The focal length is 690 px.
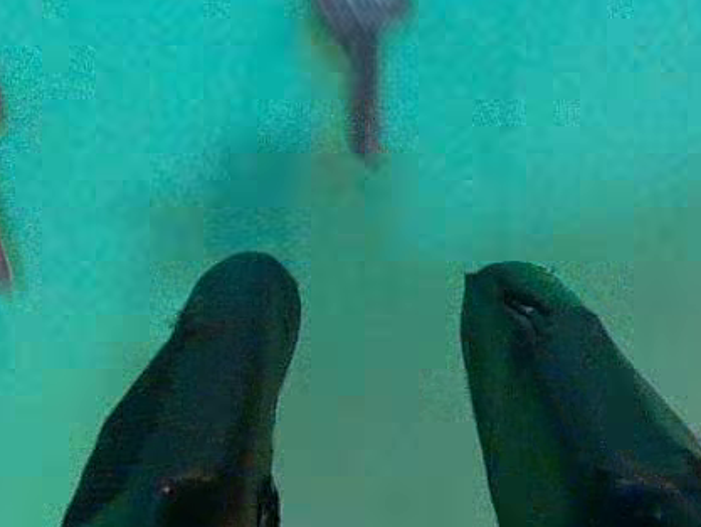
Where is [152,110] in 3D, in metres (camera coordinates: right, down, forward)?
(-0.039, -0.030, 0.132)

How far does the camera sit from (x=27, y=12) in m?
0.118

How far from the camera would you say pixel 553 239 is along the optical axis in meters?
0.172

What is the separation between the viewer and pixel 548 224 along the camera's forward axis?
0.170m

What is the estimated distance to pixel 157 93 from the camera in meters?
0.131

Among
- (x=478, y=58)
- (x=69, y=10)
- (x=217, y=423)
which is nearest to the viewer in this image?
(x=217, y=423)

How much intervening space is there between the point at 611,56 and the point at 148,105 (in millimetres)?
102

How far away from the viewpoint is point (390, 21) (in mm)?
133

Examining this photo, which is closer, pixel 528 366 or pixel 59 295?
pixel 528 366

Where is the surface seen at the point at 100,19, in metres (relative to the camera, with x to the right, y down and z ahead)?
(-0.046, -0.045, 0.122)

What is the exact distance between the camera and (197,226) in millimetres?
145

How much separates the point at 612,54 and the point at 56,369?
0.144 metres

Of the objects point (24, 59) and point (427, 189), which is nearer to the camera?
point (24, 59)

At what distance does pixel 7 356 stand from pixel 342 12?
103mm

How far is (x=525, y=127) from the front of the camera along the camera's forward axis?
0.511 feet

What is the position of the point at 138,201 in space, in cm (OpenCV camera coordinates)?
(-4.4, -1.3, 14.0)

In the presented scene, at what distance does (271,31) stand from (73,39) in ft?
0.121

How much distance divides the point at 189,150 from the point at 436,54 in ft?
0.178

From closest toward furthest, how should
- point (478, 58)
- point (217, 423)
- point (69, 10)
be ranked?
point (217, 423) → point (69, 10) → point (478, 58)

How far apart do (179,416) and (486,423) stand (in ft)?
0.137

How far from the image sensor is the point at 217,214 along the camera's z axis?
0.145 m

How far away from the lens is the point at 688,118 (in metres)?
0.168

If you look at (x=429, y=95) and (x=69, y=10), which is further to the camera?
(x=429, y=95)
